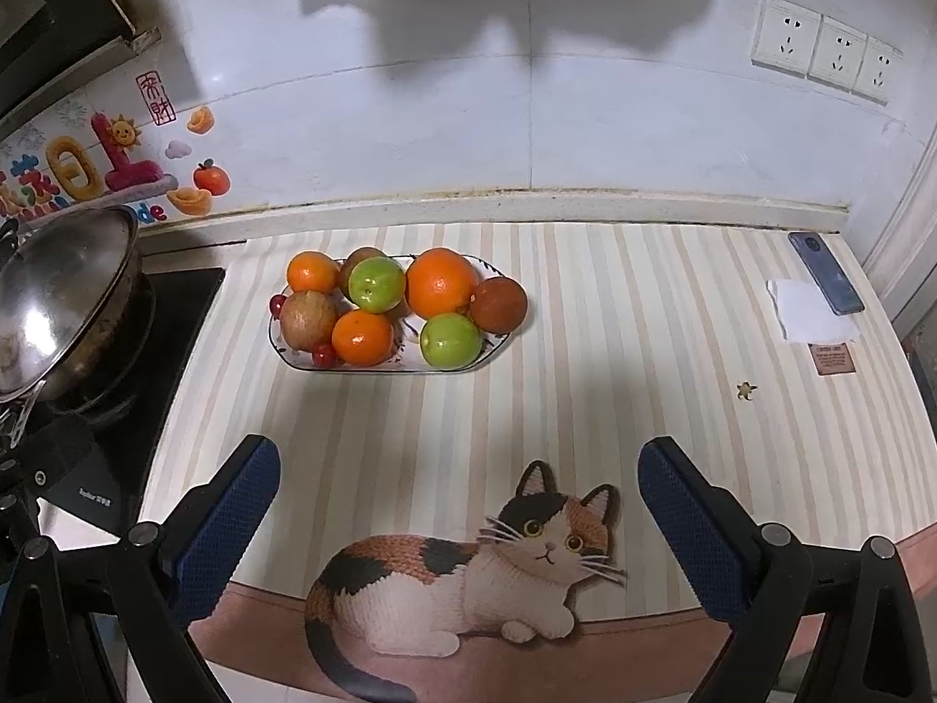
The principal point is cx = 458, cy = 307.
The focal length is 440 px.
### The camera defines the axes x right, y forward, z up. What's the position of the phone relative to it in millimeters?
[532, 473, 62]

